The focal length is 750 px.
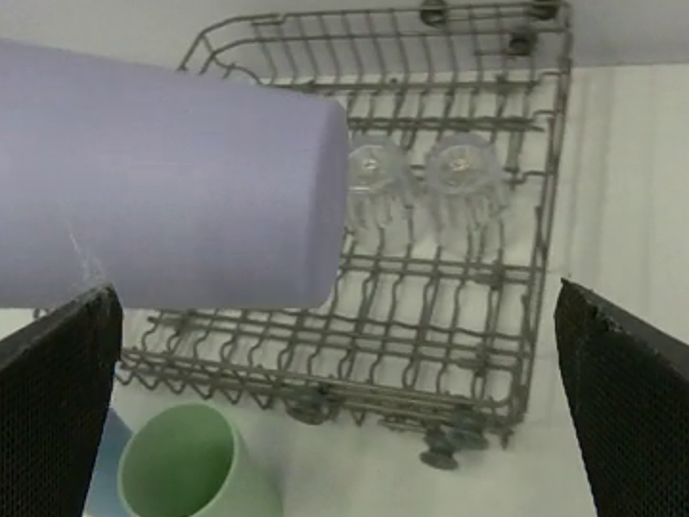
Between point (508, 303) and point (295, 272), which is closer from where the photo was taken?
point (295, 272)

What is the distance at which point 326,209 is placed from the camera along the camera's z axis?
0.648ft

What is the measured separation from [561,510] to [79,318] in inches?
19.55

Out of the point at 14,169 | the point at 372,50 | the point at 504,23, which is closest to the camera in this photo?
the point at 14,169

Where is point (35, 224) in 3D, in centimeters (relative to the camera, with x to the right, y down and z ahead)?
(-7.9, -0.9, 19.0)

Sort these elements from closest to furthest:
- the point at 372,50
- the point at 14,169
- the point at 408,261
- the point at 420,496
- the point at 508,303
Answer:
the point at 14,169, the point at 420,496, the point at 508,303, the point at 408,261, the point at 372,50

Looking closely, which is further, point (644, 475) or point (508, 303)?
point (508, 303)

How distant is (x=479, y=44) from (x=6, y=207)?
0.702 meters

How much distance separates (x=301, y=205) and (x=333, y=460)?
46.7cm

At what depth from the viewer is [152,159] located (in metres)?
0.186

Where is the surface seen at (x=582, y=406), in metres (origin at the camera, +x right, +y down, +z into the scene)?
(0.042, 0.026, 0.133)

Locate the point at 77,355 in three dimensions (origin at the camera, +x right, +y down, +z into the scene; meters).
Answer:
(-0.045, 0.016, 0.126)

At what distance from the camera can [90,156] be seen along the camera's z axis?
0.186 meters

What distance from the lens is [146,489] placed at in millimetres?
534

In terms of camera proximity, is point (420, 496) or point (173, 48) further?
point (173, 48)

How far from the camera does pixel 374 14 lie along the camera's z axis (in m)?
0.822

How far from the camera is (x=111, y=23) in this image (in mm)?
941

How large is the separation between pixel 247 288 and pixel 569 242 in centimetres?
53.0

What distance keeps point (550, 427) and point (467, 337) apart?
4.02 inches

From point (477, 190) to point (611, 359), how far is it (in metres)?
0.527

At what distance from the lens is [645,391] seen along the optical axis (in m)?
0.105

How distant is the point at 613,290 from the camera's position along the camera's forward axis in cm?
63.8

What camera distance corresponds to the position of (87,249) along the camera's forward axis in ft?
0.634
